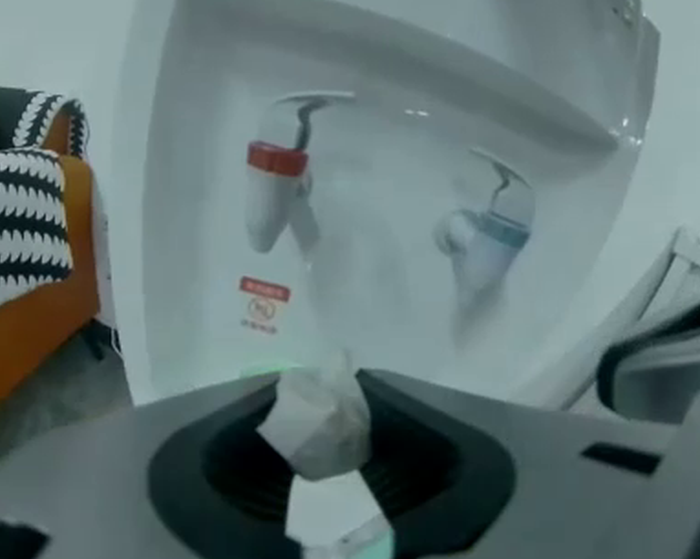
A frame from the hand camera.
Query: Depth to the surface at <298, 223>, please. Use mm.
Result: 158 millimeters
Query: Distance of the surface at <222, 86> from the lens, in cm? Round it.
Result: 10 centimeters
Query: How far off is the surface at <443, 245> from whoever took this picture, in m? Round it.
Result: 0.17 meters
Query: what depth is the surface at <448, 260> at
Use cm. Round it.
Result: 17 centimeters
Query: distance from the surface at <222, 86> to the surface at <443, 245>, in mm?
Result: 153 millimeters
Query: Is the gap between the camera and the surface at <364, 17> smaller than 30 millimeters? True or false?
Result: false
